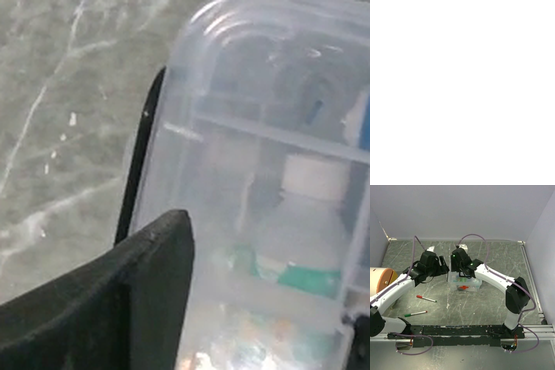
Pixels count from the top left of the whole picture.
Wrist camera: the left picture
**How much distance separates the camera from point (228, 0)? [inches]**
about 6.5 in

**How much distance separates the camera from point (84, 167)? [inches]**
about 13.3 in

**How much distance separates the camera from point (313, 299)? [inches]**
about 6.6 in

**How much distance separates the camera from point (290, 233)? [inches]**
about 6.8 in

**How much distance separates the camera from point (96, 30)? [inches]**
about 13.0 in

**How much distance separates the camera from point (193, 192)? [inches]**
about 7.0 in

